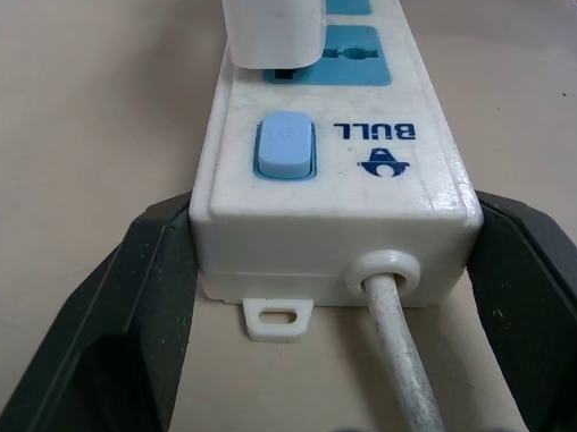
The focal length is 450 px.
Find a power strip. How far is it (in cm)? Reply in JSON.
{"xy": [333, 183], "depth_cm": 9.0}
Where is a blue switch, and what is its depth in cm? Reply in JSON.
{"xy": [285, 147], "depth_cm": 9.1}
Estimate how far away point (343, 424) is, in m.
0.088
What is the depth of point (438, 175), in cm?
9.2
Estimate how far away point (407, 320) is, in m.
0.102
